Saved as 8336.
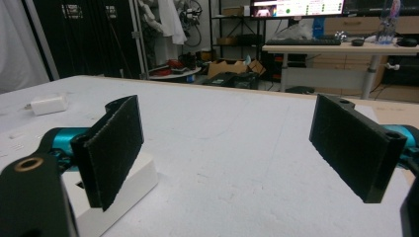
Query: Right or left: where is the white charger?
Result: Left.
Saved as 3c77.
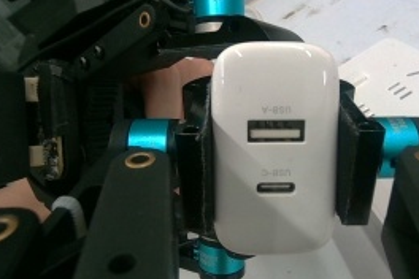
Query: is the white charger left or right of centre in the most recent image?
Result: Right.
